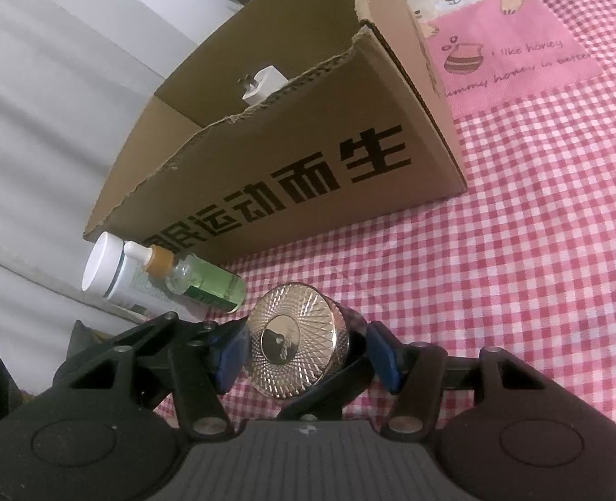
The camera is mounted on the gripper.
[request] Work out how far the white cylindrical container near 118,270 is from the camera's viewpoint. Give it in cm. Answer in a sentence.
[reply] The depth of the white cylindrical container near 118,270 is 23.1 centimeters.
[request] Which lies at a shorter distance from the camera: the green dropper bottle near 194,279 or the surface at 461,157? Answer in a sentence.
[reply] Of the surface at 461,157 and the green dropper bottle near 194,279, the one nearer the lens is the surface at 461,157.
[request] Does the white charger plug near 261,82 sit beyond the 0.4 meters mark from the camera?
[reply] Nope.
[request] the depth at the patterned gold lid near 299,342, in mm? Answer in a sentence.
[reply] The camera sees the patterned gold lid near 299,342 at a depth of 130 millimeters.
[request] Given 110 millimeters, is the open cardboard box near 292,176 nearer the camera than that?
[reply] Nope.
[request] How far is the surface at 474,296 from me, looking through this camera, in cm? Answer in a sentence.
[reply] The surface at 474,296 is at a depth of 15.2 centimeters.
